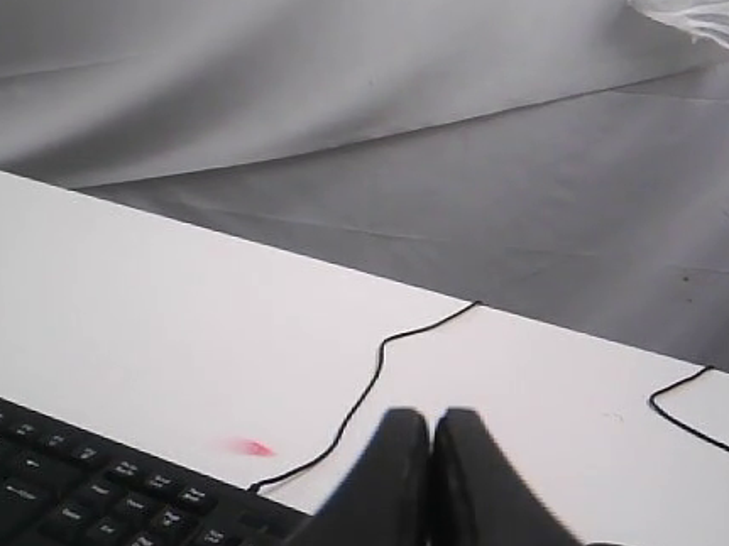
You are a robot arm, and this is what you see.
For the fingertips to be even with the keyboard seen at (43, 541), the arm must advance 20.3 centimetres.
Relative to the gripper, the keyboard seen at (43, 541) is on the left.
